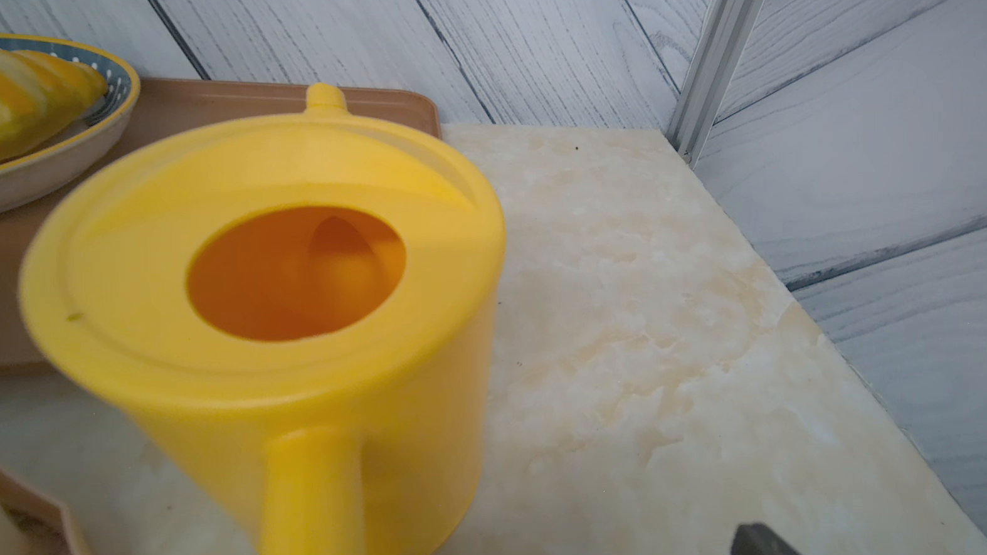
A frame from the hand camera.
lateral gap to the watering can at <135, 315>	left: 0.069 m
